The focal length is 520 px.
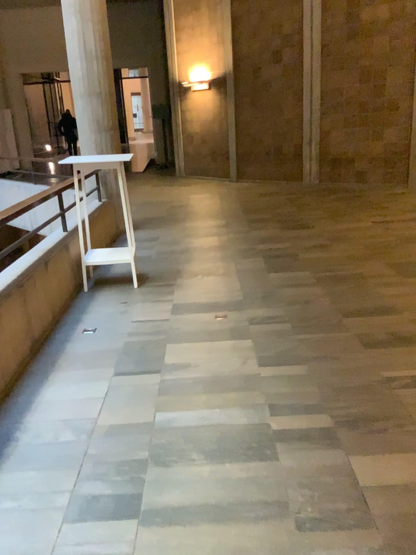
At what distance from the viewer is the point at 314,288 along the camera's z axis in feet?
14.8

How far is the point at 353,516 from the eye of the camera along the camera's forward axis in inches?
79.0

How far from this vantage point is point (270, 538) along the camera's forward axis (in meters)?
1.93

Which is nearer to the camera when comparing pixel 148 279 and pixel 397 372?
pixel 397 372

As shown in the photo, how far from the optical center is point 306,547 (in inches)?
73.8

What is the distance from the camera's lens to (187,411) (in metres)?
2.80

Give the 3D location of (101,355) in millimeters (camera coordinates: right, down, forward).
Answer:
(-715, 522, 3514)

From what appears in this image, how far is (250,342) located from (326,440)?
1.17 metres

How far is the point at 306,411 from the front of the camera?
273cm

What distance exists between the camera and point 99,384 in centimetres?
312

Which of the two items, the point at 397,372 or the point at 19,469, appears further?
the point at 397,372

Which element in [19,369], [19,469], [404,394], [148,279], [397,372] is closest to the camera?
[19,469]

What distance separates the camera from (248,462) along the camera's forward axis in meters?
2.36

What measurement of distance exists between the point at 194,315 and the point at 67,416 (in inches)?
59.6

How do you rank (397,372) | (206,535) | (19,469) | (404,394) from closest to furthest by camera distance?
1. (206,535)
2. (19,469)
3. (404,394)
4. (397,372)

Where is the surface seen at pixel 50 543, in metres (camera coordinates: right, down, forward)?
(-0.59, 1.00, 1.96)

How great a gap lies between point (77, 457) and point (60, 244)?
89.8 inches

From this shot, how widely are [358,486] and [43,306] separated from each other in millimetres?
2607

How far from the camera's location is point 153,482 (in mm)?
2260

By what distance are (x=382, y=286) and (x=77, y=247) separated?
2.72 meters

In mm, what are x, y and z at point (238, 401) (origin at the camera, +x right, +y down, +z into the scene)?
(168, 680, 2862)

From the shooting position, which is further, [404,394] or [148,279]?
[148,279]

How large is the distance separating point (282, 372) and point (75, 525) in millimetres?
1527
